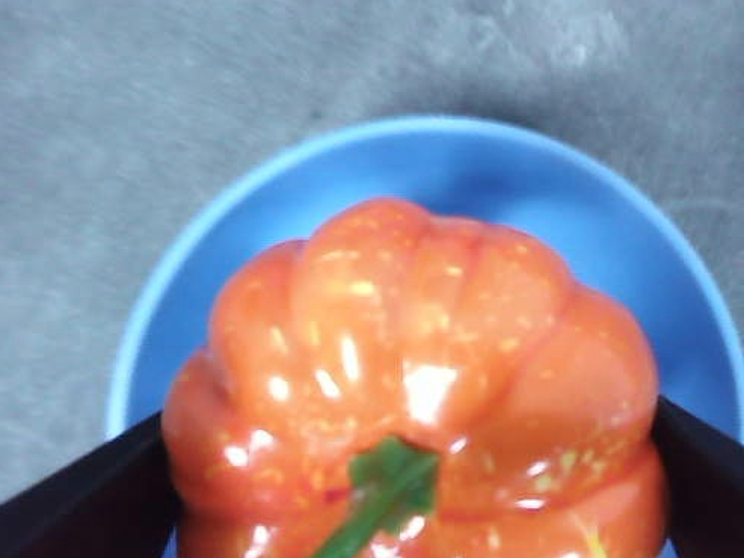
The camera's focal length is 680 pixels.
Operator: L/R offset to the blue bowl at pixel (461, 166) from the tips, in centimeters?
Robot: 1.0cm to the right
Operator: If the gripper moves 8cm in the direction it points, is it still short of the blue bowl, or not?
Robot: no
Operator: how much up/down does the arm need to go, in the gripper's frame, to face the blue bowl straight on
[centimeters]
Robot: 3.3cm up
